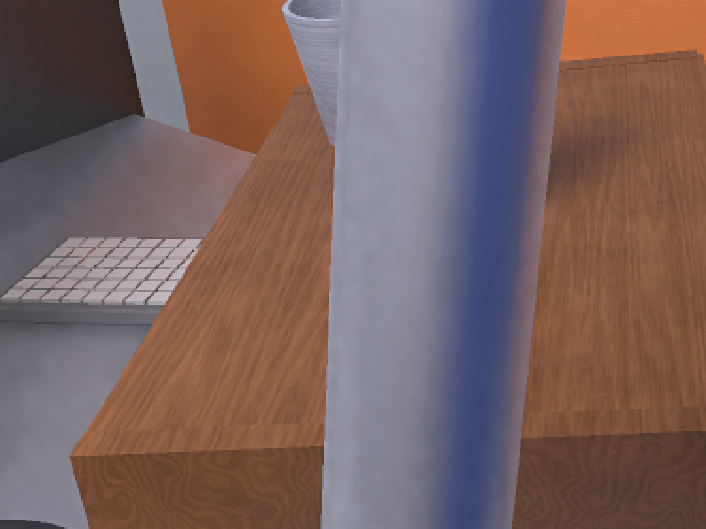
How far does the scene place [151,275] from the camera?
108.1 cm

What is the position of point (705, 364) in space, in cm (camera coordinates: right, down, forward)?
(12.4, 3.5, 46.7)

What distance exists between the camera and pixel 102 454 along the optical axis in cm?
47.5

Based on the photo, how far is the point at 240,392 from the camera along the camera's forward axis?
0.500m

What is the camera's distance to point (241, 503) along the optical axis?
0.474m

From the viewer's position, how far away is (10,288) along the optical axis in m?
1.108

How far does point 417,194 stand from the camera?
284 mm

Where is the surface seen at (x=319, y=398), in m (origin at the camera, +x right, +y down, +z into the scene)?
(-0.012, 0.048, 0.487)

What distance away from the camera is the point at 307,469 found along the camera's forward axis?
46.3cm

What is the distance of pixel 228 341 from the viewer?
53.8 cm

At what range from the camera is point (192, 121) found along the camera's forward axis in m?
1.592
